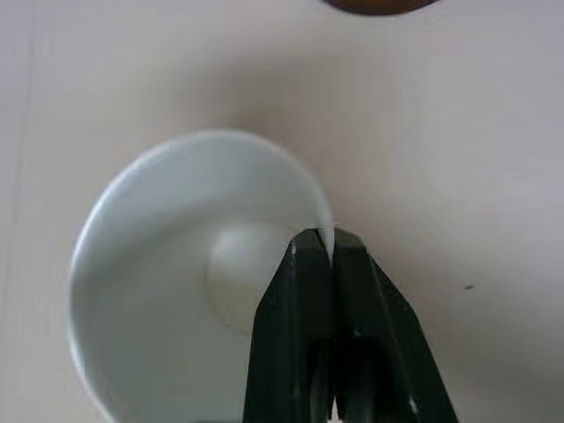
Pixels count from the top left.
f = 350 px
Of the two, pixel (340, 278) and pixel (222, 288), the one nearest the camera is pixel (340, 278).
From the look of it, pixel (350, 265) is 2.8 inches from the camera.
Seen from the camera, pixel (312, 285) lies at a depth of 2.6 inches.
From the look of it, pixel (322, 218) is 3.3 inches from the camera.
